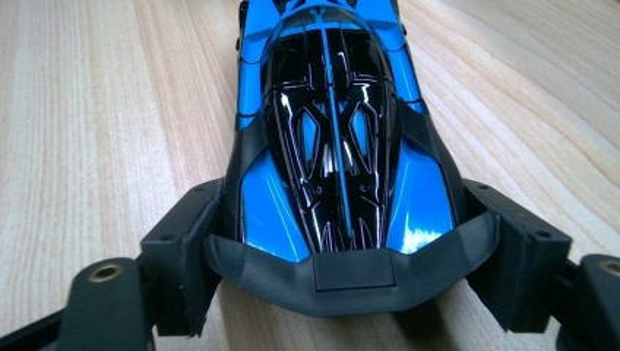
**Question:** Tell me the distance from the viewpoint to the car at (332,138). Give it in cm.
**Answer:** Approx. 7.9 cm

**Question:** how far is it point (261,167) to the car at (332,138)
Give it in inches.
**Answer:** Approx. 0.8 in

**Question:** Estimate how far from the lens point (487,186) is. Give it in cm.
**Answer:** Approx. 8.4 cm

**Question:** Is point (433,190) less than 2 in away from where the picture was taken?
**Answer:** No

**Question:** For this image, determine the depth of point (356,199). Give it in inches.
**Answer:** Approx. 2.9 in

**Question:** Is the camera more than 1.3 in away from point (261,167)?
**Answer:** Yes

